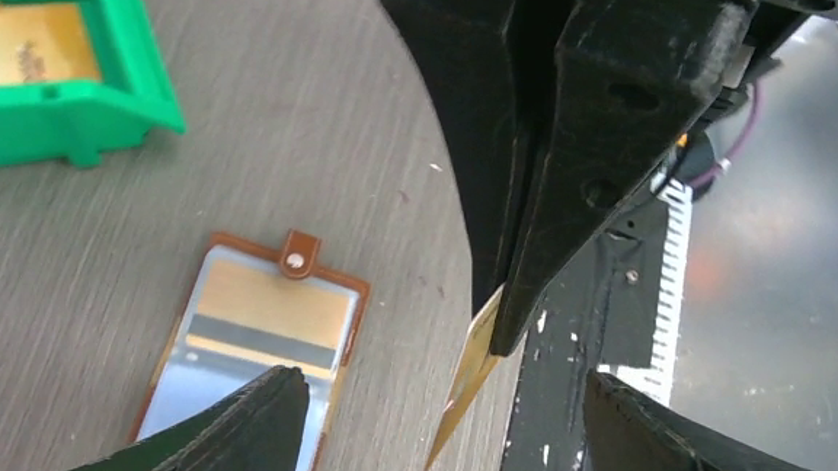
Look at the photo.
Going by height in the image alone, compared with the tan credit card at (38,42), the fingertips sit lower.
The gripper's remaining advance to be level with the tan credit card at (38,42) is 10.0 inches.
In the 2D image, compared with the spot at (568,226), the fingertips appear lower.
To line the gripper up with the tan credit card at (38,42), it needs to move 9.5 inches to the left.
